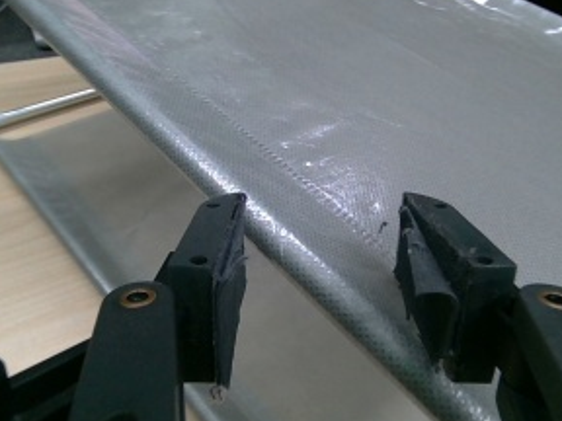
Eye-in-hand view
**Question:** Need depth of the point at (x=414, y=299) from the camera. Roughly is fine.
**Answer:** 8 cm.

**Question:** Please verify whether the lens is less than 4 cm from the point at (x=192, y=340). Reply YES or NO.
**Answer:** NO.

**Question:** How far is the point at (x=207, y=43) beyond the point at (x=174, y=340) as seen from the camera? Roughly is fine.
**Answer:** 16 cm.

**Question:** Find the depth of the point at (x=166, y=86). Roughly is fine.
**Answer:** 17 cm.

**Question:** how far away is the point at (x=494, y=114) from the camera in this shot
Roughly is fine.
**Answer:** 21 cm.

